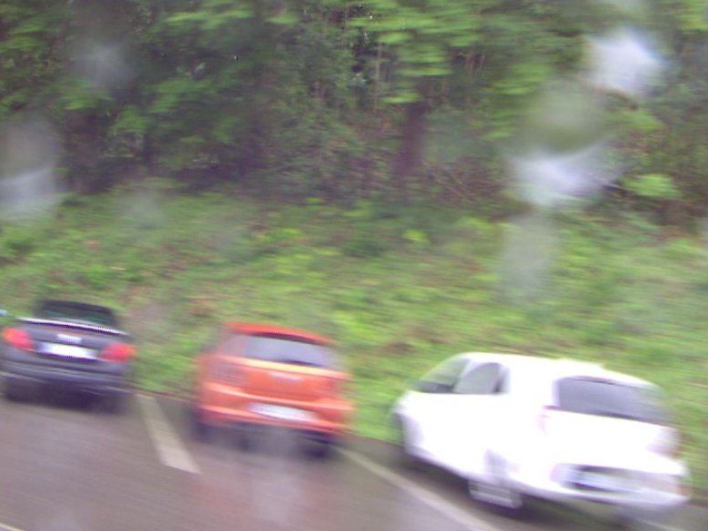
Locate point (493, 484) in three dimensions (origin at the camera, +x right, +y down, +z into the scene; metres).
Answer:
(1.28, 1.95, 8.39)

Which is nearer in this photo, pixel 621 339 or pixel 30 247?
pixel 621 339

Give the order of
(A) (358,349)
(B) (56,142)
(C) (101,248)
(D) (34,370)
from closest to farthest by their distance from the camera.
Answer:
(D) (34,370)
(A) (358,349)
(C) (101,248)
(B) (56,142)

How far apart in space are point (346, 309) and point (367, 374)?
2564 mm

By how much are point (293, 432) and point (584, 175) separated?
36.9 meters

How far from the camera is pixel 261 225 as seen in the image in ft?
73.9

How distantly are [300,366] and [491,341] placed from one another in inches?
259

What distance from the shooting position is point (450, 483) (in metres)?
10.1

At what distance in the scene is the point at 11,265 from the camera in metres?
21.1

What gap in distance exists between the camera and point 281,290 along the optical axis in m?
17.2

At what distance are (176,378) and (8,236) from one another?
9.70 m

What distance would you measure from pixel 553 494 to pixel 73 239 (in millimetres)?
15763

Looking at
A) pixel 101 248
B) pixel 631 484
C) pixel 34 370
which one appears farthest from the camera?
pixel 101 248

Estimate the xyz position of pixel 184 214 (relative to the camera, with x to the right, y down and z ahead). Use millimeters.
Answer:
(-4463, -1273, 23305)

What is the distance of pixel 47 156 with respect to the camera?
83.4 ft

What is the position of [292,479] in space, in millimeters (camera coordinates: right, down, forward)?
(-655, 2184, 9349)

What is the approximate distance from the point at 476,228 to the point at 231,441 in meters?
12.6

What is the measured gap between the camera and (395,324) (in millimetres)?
17123

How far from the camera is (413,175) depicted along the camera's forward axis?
24.1 metres

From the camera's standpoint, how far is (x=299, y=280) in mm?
18770

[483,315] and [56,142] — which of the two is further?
[56,142]

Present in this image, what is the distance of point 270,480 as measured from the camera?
8441 mm

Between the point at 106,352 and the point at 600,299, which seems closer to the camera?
the point at 106,352
